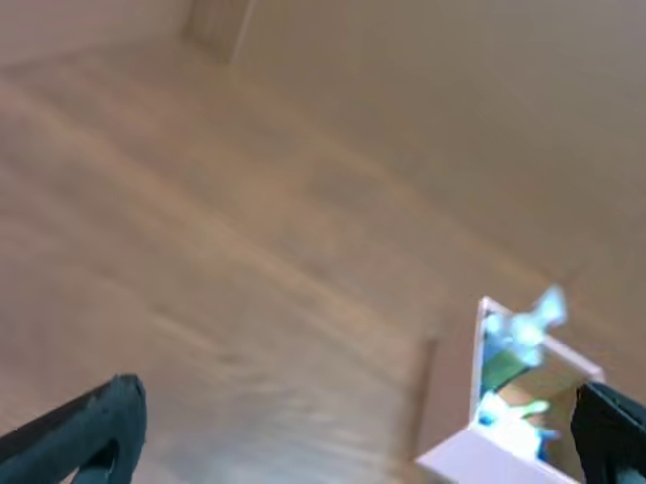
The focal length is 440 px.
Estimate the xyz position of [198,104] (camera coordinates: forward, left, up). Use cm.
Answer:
(74.8, 20.4, 22.9)

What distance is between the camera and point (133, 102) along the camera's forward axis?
2.216 feet

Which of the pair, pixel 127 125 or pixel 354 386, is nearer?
pixel 354 386

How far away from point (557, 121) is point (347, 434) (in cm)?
60.2

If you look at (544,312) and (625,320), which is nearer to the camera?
(544,312)

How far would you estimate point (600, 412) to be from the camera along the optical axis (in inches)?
3.15

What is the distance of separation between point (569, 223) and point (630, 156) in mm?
157

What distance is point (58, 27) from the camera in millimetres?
648

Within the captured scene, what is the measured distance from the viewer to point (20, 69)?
619mm

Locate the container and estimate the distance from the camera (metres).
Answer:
[504, 451], 0.391 metres

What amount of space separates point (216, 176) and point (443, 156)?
1.383 ft

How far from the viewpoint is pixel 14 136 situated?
539 mm

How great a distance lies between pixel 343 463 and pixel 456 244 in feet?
1.620

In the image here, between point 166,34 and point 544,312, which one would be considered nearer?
point 544,312

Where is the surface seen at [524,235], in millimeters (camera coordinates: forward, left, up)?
(835, -401, 12)

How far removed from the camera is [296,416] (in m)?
0.449

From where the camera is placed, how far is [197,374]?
1.434 feet

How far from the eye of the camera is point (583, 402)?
8.7 cm
